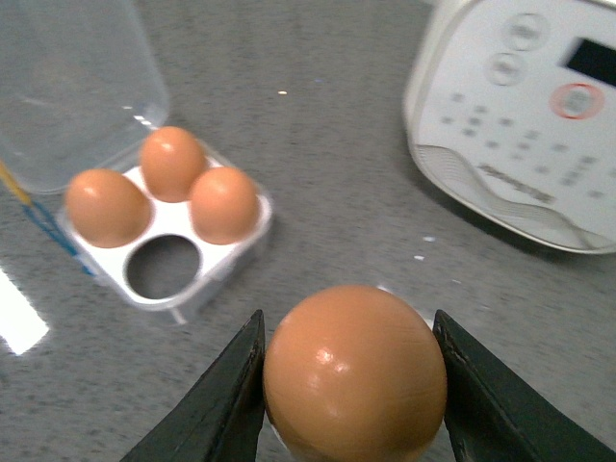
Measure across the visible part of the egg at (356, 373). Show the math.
Real size ~ 3.8 cm
Opposite edges: (264, 373), (445, 373)
Size in pixels = 445 - 264 = 181 px
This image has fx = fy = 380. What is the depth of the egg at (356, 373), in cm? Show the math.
Distance = focal length * real size / size in pixels = 380 * 3.8 / 181 = 8.0 cm
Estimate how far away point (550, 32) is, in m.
0.166
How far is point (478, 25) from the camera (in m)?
0.182
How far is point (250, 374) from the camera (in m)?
0.078
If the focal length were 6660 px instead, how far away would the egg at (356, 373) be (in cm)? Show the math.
Distance = focal length * real size / size in pixels = 6660 * 3.8 / 181 = 139.8 cm
